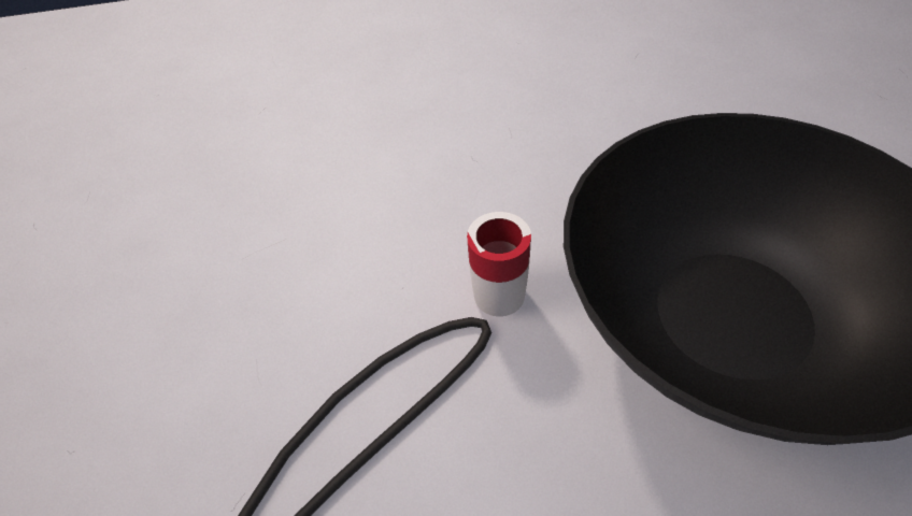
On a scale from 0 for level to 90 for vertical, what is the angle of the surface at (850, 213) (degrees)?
54
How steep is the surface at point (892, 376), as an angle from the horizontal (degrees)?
47
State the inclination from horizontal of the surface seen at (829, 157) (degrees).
69
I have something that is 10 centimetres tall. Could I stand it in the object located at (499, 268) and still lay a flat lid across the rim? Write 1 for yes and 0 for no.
0
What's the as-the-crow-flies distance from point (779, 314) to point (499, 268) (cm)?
16
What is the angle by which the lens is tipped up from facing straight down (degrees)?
39
